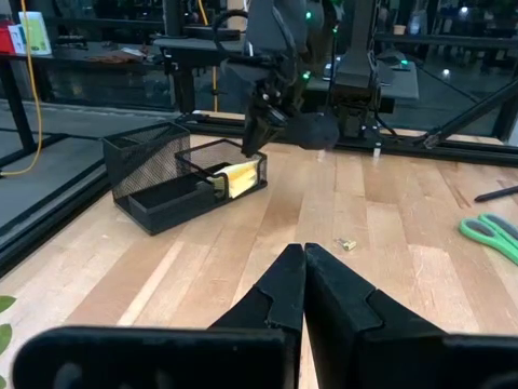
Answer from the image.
How much farther forward along the gripper's pointing direction is the organizer located at [161, 171] than the fingertips?
A: 118.6 cm B: 55.4 cm C: 81.1 cm D: 37.9 cm
Answer:
D
does the gripper need to shift left to line up with the organizer located at [161, 171]
A: Yes B: No
Answer:
A
